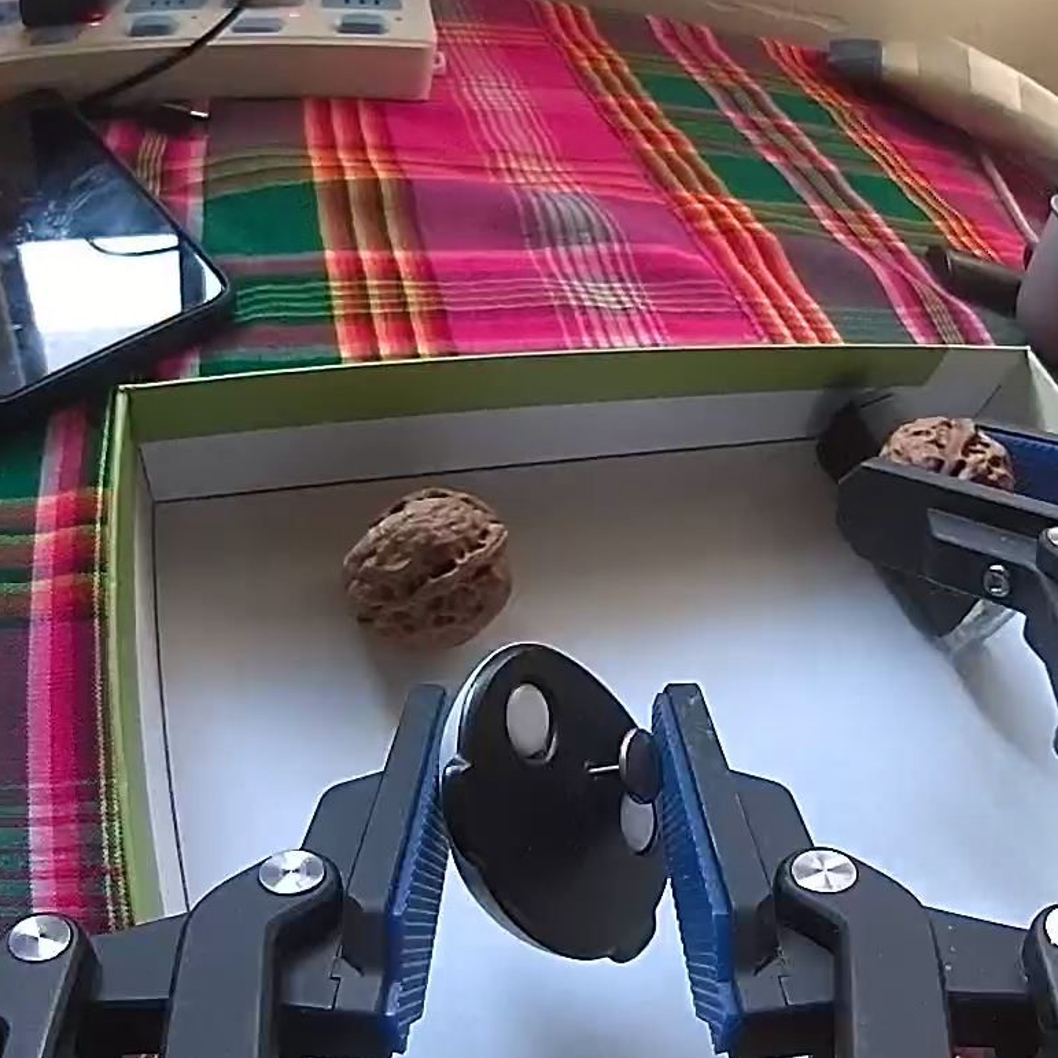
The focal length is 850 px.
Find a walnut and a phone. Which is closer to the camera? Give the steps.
Walnut: at (427, 568), depth: about 14.8 cm
Phone: at (61, 277), depth: about 19.2 cm
Comparison: 14.8 < 19.2
Answer: walnut
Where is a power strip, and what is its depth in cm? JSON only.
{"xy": [365, 41], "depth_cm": 28.0}
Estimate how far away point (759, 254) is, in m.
0.282
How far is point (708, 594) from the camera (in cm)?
18.6
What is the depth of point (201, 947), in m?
0.064
